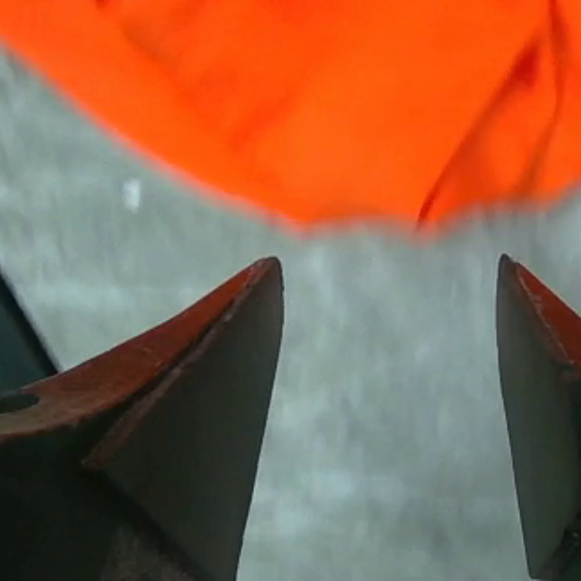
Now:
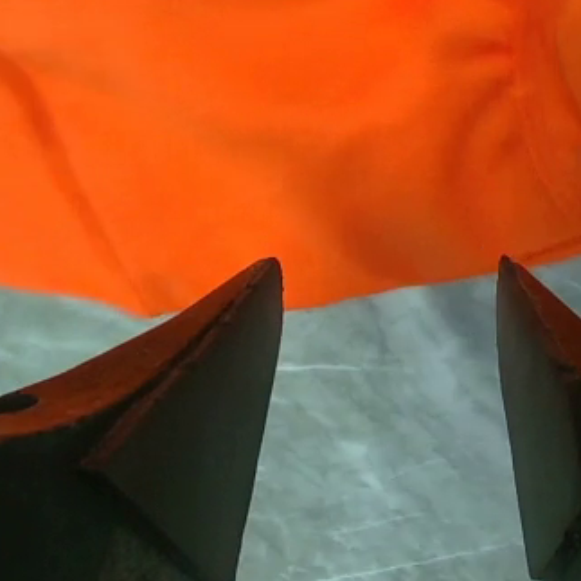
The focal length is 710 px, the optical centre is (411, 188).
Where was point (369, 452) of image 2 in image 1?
[326, 263]
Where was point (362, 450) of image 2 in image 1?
[320, 263]
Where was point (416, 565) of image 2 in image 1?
[360, 386]
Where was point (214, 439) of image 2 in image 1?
on the gripper
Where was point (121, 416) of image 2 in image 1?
on the gripper
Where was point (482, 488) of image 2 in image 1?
[417, 290]
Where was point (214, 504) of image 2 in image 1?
on the gripper
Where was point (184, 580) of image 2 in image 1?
on the gripper
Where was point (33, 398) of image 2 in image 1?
on the gripper
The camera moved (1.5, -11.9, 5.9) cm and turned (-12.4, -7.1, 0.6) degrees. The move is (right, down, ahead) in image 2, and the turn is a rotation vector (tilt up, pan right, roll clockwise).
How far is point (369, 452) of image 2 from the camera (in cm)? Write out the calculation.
In image 1: (326, 263)
Lens distortion: small
With the camera's turn undone = (326, 263) rotated by (12.4, 7.1, -0.6) degrees = (415, 109)
Parallax in y = 109 - 452 = -343 px
Pixels from centre = 109 - 188 = -79 px
Depth = (focal length × move down - pixels from centre × move ahead) / parallax = (710 × (-11.9) - (-79) × 5.9) / (-343) = (-8449 - (-466.1)) / (-343) = -7982.9 / (-343) = 23.3 cm
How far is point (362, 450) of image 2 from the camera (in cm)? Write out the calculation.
In image 1: (320, 263)
Lens distortion: small
With the camera's turn undone = (320, 263) rotated by (12.4, 7.1, -0.6) degrees = (409, 109)
Parallax in y = 109 - 450 = -341 px
Pixels from centre = 109 - 188 = -79 px
Depth = (focal length × move down - pixels from centre × move ahead) / parallax = (710 × (-11.9) - (-79) × 5.9) / (-341) = (-8449 - (-466.1)) / (-341) = -7982.9 / (-341) = 23.4 cm
